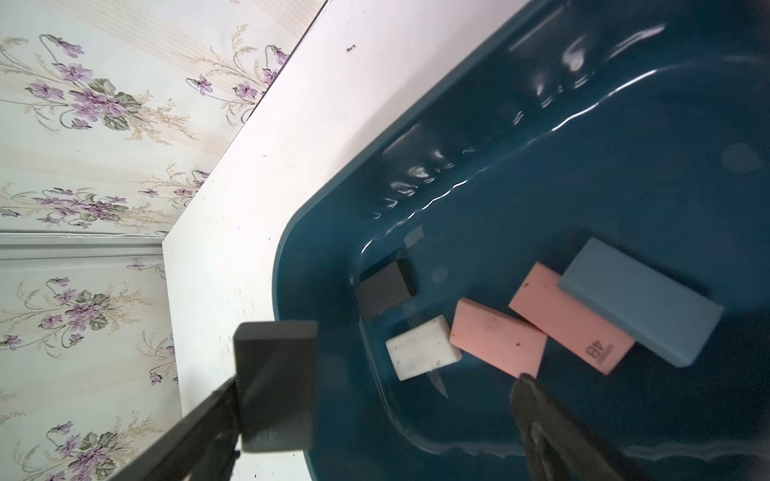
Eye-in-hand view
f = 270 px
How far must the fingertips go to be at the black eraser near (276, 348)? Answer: ~0.040 m
